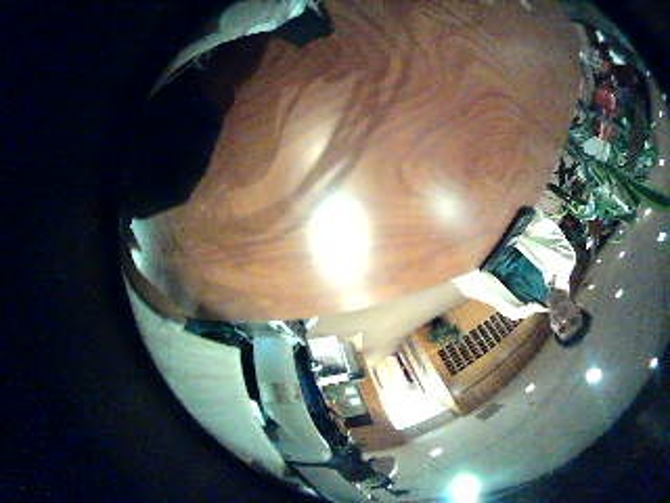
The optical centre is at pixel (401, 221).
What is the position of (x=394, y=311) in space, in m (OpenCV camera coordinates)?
(-0.113, 1.448, 2.322)

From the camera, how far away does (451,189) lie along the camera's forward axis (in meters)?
0.128

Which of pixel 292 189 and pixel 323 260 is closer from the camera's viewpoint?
pixel 292 189

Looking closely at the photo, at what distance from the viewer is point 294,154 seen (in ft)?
0.218

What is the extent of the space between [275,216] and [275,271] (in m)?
0.055

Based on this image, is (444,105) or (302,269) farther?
(302,269)

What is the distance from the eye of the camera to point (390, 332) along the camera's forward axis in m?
3.039

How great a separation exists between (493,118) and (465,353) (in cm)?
498.1

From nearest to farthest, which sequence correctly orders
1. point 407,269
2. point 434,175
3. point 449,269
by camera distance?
point 434,175 → point 407,269 → point 449,269

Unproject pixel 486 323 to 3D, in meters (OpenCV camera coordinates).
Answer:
(2.552, 3.071, 3.821)

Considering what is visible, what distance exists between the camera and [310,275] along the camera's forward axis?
12.1 cm

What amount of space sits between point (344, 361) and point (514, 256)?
11.286 feet

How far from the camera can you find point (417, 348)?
355.4cm

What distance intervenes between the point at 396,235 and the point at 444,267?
121 millimetres

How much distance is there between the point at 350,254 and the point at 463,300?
477.9 cm

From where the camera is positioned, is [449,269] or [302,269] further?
[449,269]

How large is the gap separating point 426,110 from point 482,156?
0.069 meters

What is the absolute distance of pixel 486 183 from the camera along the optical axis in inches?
5.67

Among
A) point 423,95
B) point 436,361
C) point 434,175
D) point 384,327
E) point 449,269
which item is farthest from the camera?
point 436,361

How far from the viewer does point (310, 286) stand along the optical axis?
129 mm

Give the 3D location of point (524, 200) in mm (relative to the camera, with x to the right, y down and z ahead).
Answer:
(199, -34, 213)

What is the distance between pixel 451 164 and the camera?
0.112 metres

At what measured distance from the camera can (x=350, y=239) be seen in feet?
0.382
